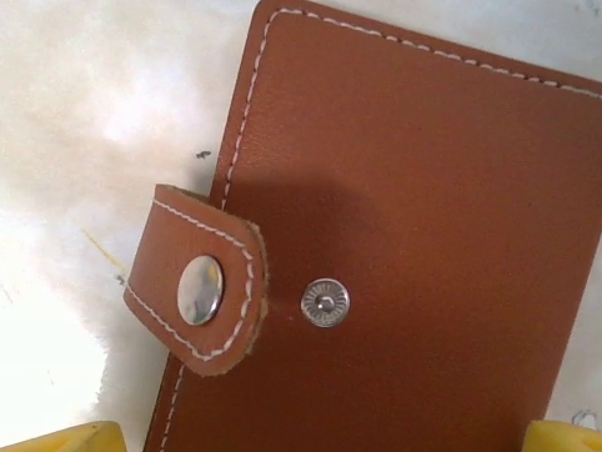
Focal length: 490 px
The spot at x=457, y=169 — depth, in centimetres? 9.0 cm
How far from the camera would you say the card holder near x=410, y=242 is, in centimetres? 9.0 cm
Find the distance between the spot at x=164, y=29 and the camera. (Unit: centimetres) 10.7 cm
How far do you reckon the spot at x=309, y=355 is from the card holder near x=410, y=242, in centimetres? 2.8 cm
